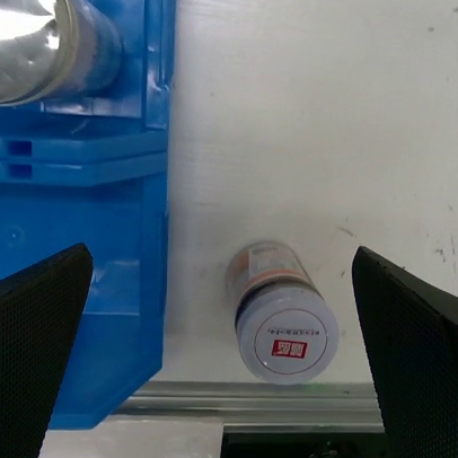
- Need the closer of the blue bin at (42,156) and the short round-lidded jar at (285,324) to the camera.
- the blue bin
- Find the true width of the short round-lidded jar at (285,324).
- 5.6 cm
- Estimate the distance that separates the short round-lidded jar at (285,324) and the blue bin at (42,156).
- 16.1 cm
